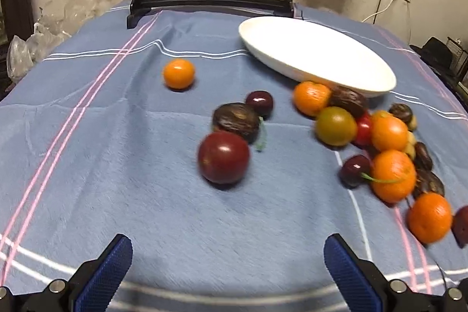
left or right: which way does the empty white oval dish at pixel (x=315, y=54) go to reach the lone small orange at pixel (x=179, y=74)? left
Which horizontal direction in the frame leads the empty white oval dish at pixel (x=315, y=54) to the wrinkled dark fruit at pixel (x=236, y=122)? left
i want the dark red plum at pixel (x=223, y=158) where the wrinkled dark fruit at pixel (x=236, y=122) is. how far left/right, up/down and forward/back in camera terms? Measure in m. right 0.010 m, then up 0.032 m, then forward 0.036 m
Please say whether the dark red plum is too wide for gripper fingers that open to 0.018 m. yep
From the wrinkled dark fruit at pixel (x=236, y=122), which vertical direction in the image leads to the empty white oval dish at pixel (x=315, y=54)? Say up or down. up
